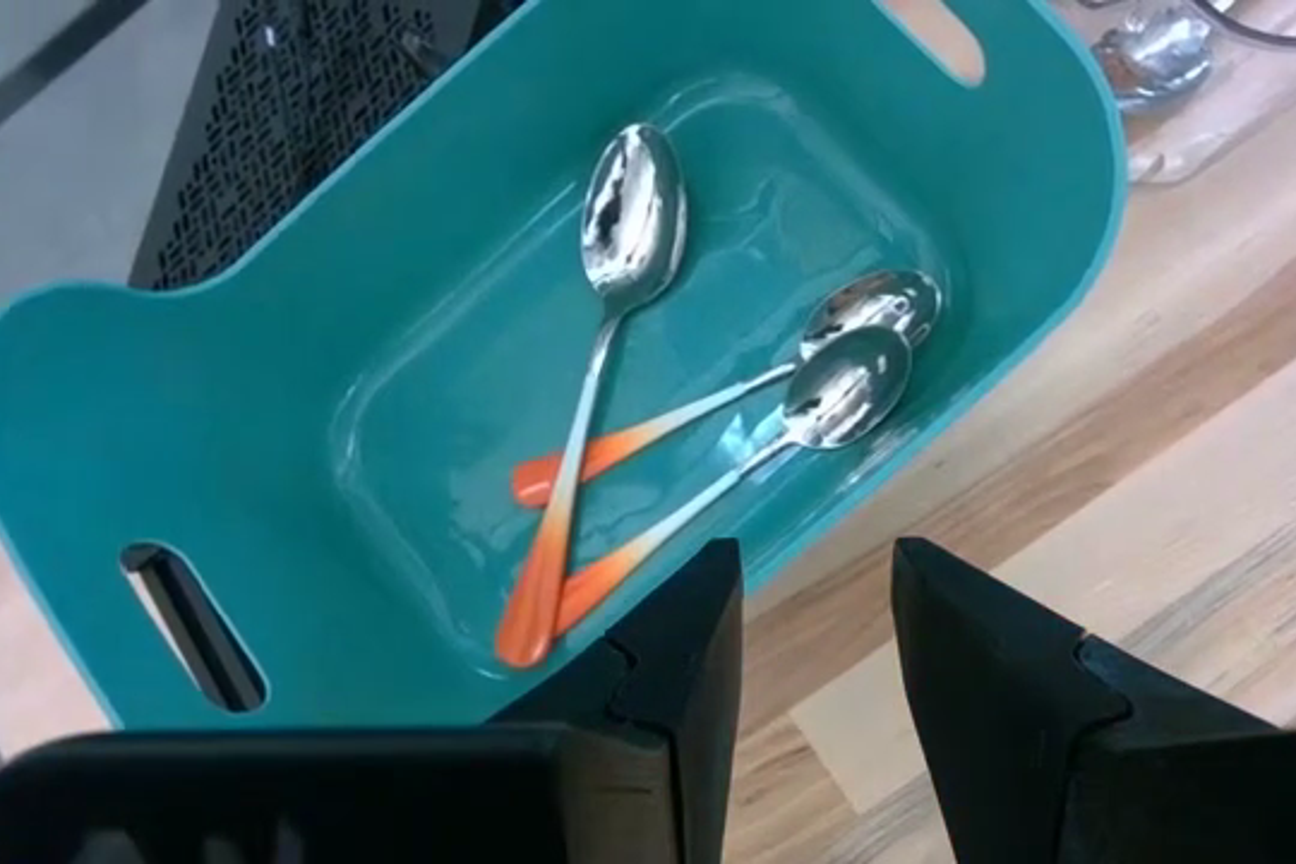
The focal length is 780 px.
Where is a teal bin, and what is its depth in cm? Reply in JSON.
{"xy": [277, 418], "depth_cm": 28.4}
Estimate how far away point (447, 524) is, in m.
0.301
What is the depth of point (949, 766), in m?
0.085
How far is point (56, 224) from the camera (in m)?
1.337
